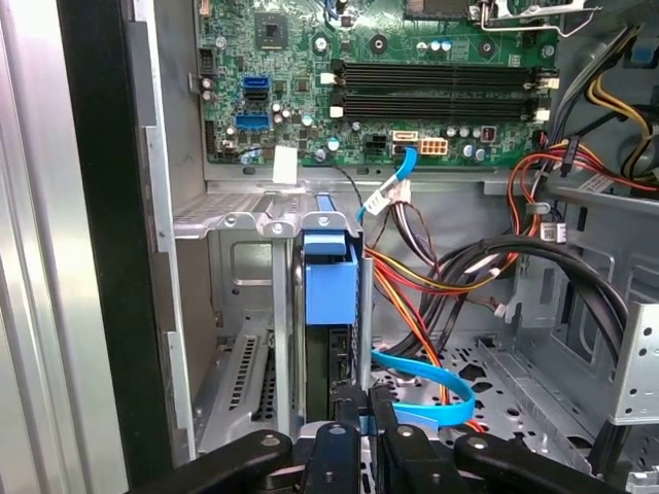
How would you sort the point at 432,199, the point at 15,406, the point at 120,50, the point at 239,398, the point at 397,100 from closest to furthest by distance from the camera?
the point at 120,50, the point at 239,398, the point at 397,100, the point at 432,199, the point at 15,406

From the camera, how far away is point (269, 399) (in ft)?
0.793

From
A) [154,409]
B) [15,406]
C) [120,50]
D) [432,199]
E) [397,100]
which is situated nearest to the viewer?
[120,50]

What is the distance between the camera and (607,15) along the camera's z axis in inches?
9.84

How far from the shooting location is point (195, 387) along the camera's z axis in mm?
237

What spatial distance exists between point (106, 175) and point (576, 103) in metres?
0.317

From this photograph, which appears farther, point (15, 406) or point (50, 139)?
point (15, 406)

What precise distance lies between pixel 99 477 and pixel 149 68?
14.92 inches

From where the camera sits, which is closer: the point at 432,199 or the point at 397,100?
the point at 397,100

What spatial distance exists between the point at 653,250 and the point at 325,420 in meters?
0.184

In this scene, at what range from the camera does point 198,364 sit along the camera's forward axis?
25.2 centimetres

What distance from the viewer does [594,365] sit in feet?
0.806

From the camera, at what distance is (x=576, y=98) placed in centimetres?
27.8

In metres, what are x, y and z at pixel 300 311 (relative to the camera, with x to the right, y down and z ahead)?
(-0.012, 0.025, 0.173)

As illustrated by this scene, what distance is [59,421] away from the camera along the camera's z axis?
13.66 inches

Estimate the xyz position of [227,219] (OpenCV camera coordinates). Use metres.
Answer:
(-0.039, -0.012, 0.156)

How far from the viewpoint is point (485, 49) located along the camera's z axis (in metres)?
0.277

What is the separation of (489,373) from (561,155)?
16.3cm

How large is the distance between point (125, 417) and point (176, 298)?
0.168 feet

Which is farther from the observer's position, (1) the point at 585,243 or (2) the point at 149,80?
(1) the point at 585,243

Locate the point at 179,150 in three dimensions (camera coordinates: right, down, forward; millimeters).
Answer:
(-84, -57, 228)

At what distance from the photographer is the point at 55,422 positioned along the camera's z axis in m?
0.347

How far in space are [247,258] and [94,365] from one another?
0.526 ft
